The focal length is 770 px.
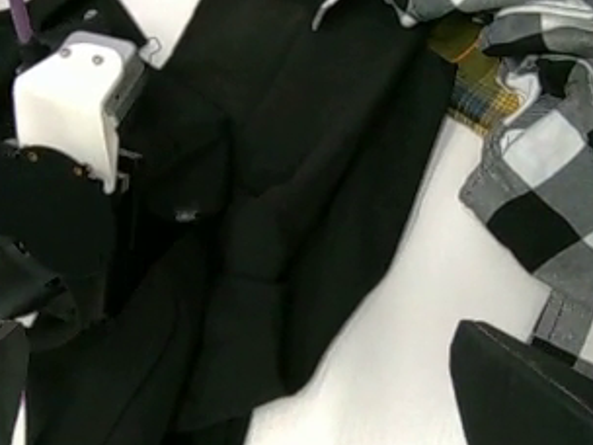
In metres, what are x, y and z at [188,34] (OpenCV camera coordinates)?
(-0.082, -0.141, 0.570)

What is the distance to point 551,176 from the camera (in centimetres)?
44.8

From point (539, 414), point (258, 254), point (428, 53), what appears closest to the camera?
point (539, 414)

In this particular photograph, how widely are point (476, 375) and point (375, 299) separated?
329 mm

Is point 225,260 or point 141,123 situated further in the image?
point 141,123

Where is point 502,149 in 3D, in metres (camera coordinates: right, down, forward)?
(0.120, -0.043, 0.458)

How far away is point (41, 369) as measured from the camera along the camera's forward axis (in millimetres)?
402

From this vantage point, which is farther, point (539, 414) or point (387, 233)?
point (387, 233)

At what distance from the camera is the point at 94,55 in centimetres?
34.1

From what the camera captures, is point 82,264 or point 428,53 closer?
point 82,264

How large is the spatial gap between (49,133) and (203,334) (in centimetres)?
15.3

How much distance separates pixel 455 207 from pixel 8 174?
0.937 feet

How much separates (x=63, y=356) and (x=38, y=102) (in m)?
0.146

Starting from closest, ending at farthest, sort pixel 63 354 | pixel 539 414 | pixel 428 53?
pixel 539 414, pixel 63 354, pixel 428 53

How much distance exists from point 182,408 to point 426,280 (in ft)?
0.534

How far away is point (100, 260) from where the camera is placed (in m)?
0.297

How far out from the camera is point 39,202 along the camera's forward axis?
0.921ft

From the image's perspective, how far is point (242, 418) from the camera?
1.496 ft

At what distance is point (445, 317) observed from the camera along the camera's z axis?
45.3 centimetres

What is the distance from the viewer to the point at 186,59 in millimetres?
560

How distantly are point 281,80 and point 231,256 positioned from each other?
13.5 cm

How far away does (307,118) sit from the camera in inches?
19.18

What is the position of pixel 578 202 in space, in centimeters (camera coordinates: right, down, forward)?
(15.7, -1.1, 43.8)
